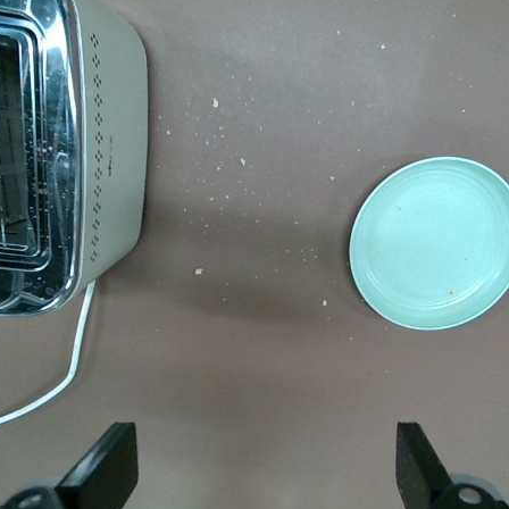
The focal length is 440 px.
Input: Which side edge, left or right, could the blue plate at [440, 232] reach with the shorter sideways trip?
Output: Right.
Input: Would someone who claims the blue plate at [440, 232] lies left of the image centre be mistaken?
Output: Yes.
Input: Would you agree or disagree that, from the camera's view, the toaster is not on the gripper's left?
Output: Disagree.
